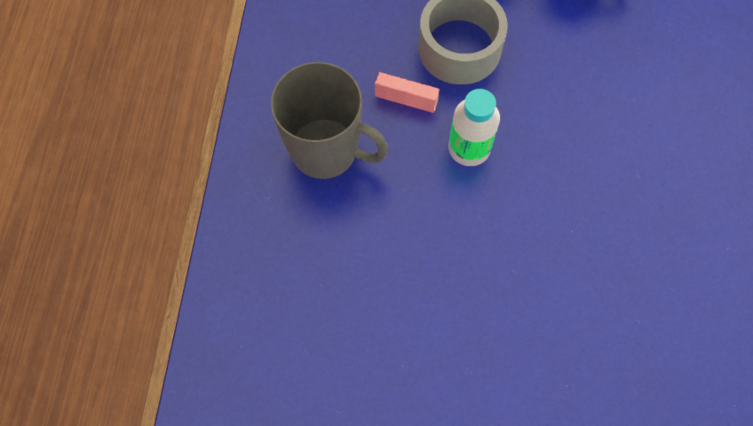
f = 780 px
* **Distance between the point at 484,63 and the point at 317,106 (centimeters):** 18.5
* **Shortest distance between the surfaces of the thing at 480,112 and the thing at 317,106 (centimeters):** 7.1
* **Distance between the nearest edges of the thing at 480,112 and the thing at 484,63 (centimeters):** 5.4
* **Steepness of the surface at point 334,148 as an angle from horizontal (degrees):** 87
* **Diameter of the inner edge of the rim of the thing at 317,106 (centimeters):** 8.3
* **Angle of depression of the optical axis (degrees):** 69
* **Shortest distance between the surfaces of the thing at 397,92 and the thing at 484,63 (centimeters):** 2.7
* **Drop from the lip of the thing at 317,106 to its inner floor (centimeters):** 10.1
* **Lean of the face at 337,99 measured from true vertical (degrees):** 5
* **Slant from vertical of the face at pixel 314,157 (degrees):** 4
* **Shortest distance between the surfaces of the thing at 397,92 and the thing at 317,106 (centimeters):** 4.6
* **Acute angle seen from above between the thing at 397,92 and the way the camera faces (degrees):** 71
